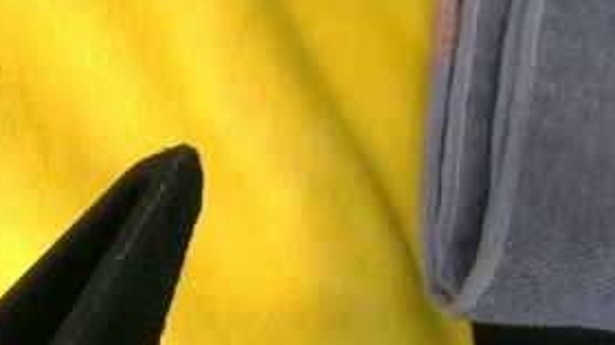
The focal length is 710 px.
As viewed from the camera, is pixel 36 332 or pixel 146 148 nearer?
pixel 36 332

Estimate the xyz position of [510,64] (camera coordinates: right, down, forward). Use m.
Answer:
(0.059, -0.031, 0.203)

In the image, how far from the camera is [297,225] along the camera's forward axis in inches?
8.83

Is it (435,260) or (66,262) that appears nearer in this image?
(66,262)

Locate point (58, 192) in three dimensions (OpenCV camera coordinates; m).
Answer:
(-0.074, 0.007, 0.222)

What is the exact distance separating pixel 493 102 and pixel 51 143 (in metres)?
0.131

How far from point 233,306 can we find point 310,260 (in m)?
0.028

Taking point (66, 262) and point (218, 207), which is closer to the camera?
point (66, 262)

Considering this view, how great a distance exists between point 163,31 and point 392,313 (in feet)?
0.364

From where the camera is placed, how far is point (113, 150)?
0.224m

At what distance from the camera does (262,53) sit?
222 mm

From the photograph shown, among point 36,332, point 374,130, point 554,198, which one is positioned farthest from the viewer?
point 374,130

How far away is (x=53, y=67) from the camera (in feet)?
0.727

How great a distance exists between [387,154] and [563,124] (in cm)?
5.5

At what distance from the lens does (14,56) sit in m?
0.221

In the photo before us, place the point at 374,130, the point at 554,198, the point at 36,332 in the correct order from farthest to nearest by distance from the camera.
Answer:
1. the point at 374,130
2. the point at 554,198
3. the point at 36,332

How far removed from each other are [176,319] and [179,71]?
7.6 centimetres

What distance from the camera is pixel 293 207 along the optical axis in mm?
224

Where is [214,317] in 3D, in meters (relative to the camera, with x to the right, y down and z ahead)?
(-0.029, 0.046, 0.225)

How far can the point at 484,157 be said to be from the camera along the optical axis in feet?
0.677

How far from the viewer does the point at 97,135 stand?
0.224 metres

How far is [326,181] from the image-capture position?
0.224m

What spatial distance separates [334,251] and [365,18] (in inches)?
2.90
